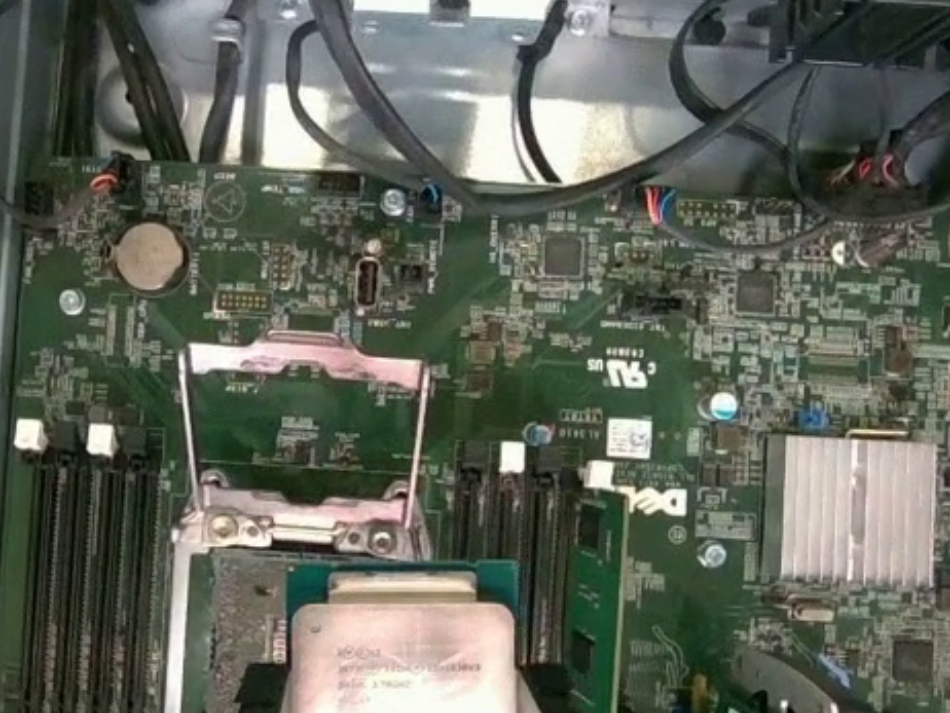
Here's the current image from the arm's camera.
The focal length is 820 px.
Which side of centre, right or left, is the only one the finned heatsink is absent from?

left

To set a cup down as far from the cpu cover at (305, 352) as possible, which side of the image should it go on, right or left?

right

